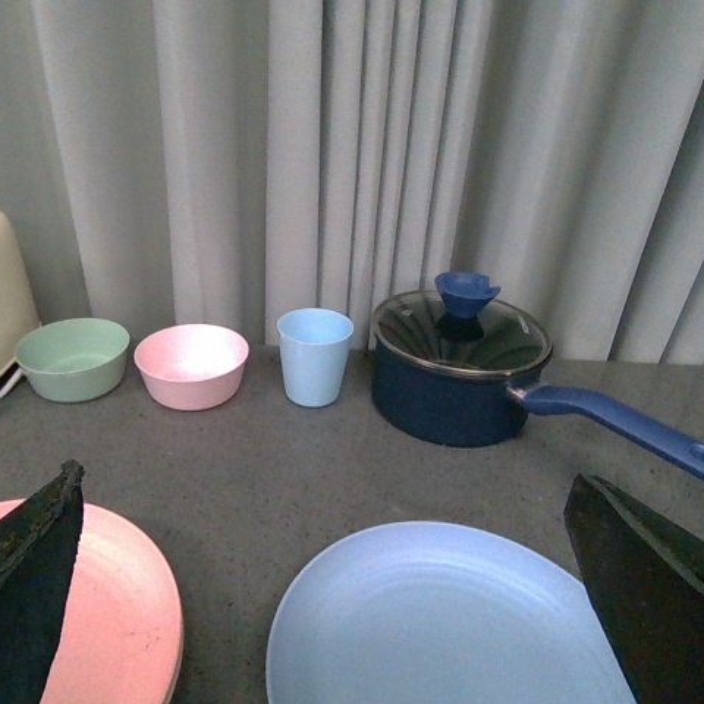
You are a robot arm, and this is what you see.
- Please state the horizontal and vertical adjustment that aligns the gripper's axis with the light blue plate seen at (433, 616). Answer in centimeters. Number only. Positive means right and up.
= (9.8, -27.1)
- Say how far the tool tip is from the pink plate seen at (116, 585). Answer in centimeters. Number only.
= 33.7
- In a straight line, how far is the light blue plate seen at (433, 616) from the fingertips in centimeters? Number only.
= 33.6
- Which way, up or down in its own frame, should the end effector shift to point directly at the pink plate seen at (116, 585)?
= down
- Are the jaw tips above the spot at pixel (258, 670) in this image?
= yes
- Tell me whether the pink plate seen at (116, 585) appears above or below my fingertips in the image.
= below
